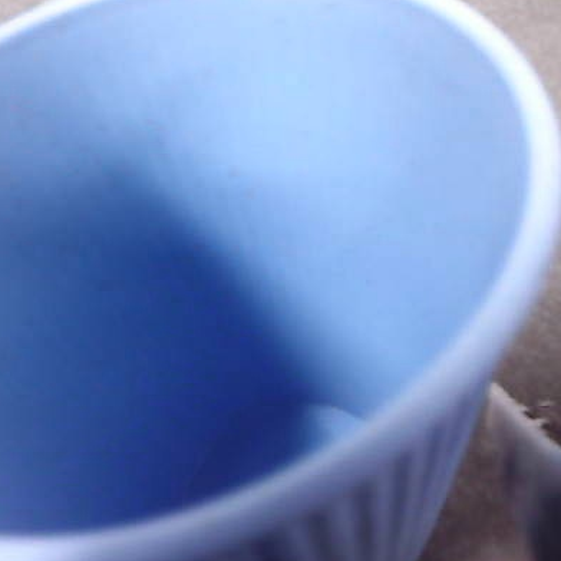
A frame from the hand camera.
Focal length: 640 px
[request] Are my fingertips within 0.02 m of the cup seen at (174, 270)?
[reply] No.
